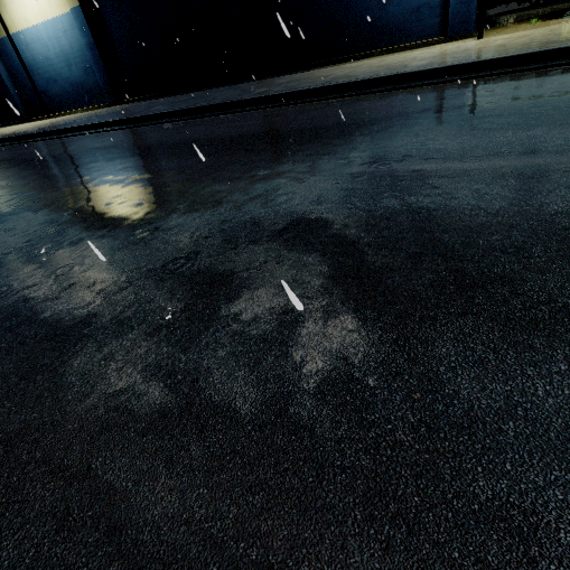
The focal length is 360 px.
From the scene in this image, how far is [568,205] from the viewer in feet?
8.99

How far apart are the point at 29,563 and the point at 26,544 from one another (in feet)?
0.28

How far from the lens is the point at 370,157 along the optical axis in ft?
15.0

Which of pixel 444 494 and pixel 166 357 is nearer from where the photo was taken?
pixel 444 494

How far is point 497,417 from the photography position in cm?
149

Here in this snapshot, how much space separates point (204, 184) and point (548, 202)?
12.7 feet

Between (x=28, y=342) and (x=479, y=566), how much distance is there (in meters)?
2.85

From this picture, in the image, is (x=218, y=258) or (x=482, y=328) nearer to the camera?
(x=482, y=328)

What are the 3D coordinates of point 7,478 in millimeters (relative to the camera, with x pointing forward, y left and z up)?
(1639, 1291, -899)

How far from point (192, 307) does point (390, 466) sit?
1.64 metres

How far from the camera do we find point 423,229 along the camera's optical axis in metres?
2.84

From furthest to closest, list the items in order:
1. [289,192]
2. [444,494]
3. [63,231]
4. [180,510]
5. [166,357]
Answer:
[63,231] → [289,192] → [166,357] → [180,510] → [444,494]

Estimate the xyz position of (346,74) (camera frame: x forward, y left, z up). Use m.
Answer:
(10.52, -1.80, 6.20)

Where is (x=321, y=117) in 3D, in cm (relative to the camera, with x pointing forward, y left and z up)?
(732, -75, 344)

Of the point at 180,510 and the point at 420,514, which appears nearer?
the point at 420,514

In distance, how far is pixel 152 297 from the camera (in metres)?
2.73

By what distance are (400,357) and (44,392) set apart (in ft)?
6.64

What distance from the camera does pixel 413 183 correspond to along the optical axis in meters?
3.63

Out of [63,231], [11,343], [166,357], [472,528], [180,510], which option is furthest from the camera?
[63,231]

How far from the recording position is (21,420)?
1920mm

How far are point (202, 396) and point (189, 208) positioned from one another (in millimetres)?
2895

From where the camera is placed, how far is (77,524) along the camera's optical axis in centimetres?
141

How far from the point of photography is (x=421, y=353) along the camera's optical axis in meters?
1.83
